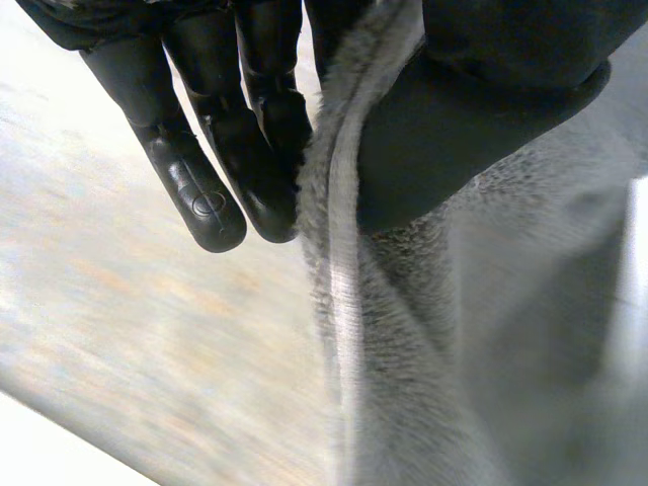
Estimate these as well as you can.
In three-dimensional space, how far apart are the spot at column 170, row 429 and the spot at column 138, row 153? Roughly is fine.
~43cm
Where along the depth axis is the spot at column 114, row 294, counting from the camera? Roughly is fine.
It's 62cm away.
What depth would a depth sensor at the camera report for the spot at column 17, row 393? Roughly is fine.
Its depth is about 60cm.
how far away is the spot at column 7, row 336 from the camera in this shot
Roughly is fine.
Its depth is about 61cm.
